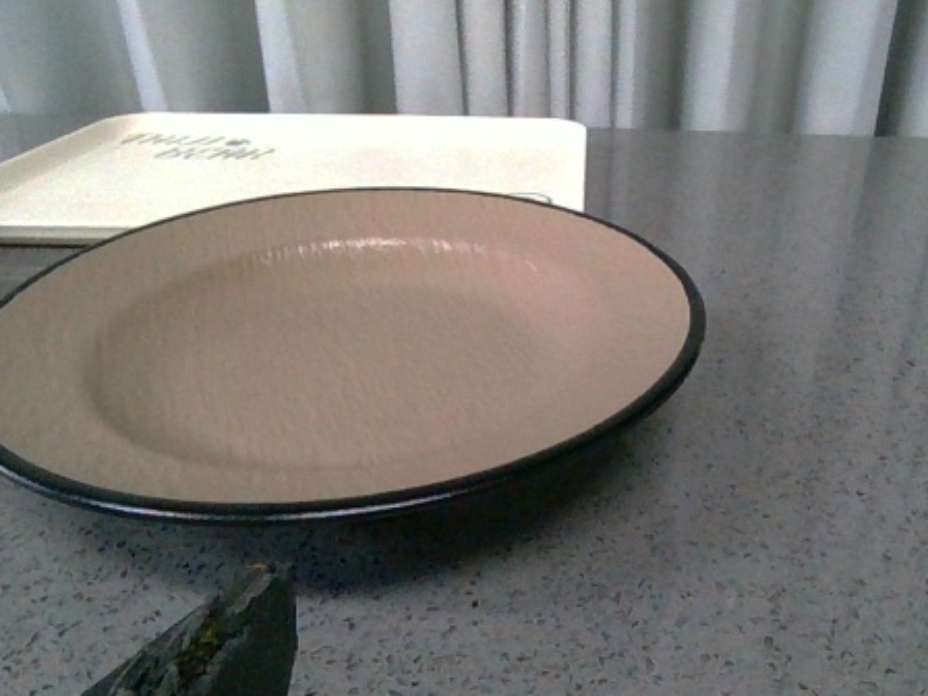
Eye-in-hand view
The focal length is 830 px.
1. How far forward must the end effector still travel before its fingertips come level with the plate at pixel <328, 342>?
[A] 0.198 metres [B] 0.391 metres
A
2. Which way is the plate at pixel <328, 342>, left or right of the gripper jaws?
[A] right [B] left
B
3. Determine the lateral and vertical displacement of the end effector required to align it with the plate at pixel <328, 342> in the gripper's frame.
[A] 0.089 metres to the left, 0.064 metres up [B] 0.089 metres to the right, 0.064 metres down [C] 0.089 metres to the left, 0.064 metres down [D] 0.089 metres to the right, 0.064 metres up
C
